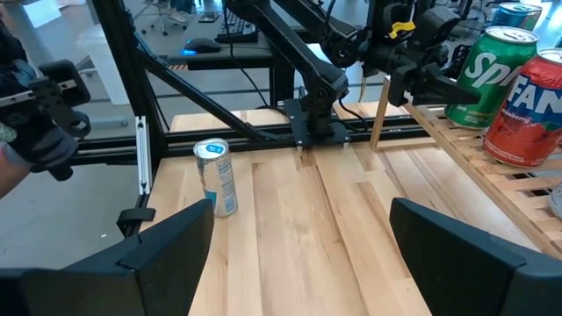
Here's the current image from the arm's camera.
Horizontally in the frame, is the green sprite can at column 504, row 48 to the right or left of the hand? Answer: right
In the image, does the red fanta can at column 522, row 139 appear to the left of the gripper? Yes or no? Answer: no
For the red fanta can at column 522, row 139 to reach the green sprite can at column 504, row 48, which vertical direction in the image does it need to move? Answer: up
